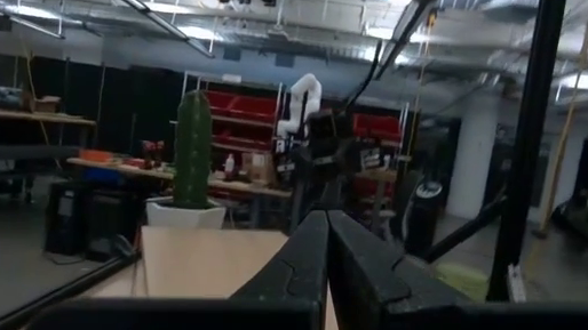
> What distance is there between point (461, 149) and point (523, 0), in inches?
approx. 72.5 in
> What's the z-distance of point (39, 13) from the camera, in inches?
approx. 178.4 in
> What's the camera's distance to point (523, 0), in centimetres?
approx. 310.6 cm
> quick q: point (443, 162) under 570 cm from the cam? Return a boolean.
true
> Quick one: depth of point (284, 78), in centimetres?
approx. 477.0 cm
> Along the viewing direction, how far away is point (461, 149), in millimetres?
approx. 4492 mm
